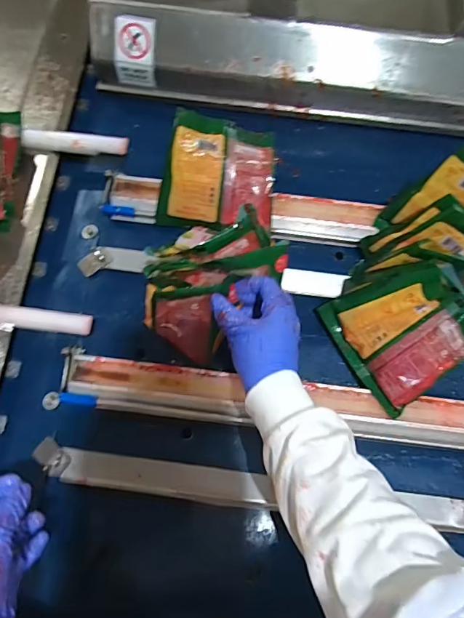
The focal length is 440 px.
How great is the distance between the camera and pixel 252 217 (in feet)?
1.507

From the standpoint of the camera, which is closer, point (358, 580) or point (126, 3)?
point (358, 580)

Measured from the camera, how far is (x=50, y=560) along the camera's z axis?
0.443 meters

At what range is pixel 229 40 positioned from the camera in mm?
558

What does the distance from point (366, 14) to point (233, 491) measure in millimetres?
614

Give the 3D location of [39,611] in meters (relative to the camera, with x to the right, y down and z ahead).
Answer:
(-0.186, 0.293, 0.427)

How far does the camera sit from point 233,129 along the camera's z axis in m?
0.527

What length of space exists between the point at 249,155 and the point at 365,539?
419 mm

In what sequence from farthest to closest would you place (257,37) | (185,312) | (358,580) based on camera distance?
(257,37)
(185,312)
(358,580)

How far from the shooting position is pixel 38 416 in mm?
501

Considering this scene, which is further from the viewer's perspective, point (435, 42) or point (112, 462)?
point (435, 42)

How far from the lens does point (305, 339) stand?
21.24 inches

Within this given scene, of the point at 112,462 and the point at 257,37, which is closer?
the point at 112,462

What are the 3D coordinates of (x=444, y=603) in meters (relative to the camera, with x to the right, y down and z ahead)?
(0.127, 0.176, 0.263)

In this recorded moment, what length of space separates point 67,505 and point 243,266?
0.313m

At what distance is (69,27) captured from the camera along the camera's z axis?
63.1cm

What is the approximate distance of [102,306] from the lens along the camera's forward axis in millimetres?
543

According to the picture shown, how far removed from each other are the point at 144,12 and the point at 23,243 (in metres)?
0.322

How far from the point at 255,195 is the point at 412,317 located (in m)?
0.229

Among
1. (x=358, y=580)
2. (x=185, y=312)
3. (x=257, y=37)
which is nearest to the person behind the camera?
(x=358, y=580)

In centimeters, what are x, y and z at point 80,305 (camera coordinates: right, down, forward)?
(-18.6, -0.4, 54.0)

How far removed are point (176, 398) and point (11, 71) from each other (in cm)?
50.0

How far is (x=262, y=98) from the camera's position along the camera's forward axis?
2.034ft
